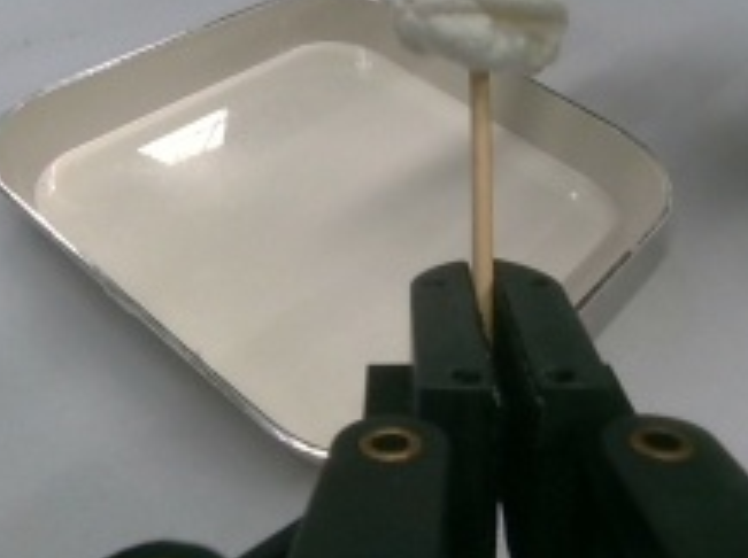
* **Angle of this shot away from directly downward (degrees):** 43
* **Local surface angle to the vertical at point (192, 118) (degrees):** 89
